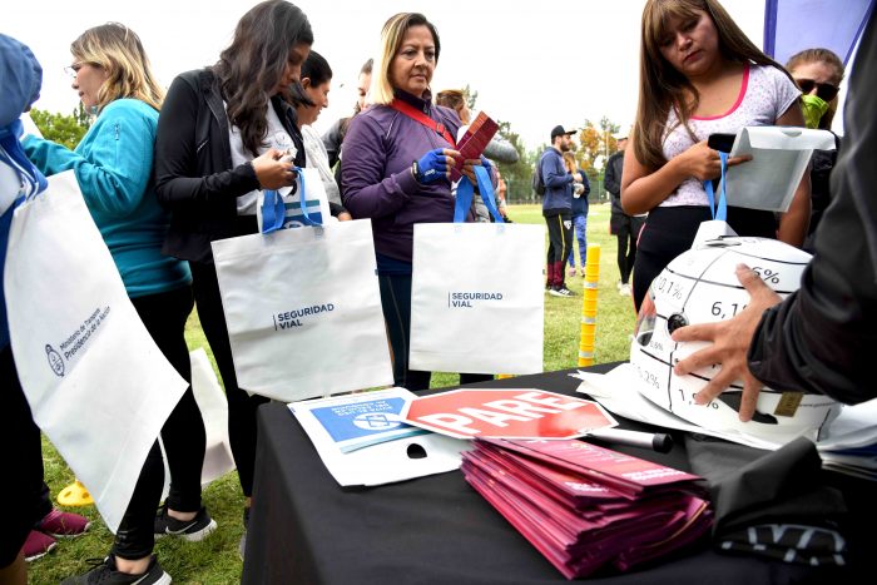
1. If I'm looking through this camera, how far away is the white helmet-shaped model? [mm] Answer in a sentence.
The z-distance from the camera to the white helmet-shaped model is 945 millimeters.
2. Am I right that the white tote bag at (x=84, y=346) is closer to the camera than the tote bag with blue handle at (x=305, y=305), or not? (Y/N)
Y
3. From the camera, how far is the point at (x=480, y=352)? [mm] Answer in a sentence.
The distance between the lens and the point at (x=480, y=352) is 1699 millimeters.
4. Now determine: the point at (x=679, y=138) or the point at (x=34, y=246), which is farther from the camera? Answer in a sentence.
Between the point at (x=679, y=138) and the point at (x=34, y=246), the more distant from the lens is the point at (x=679, y=138).
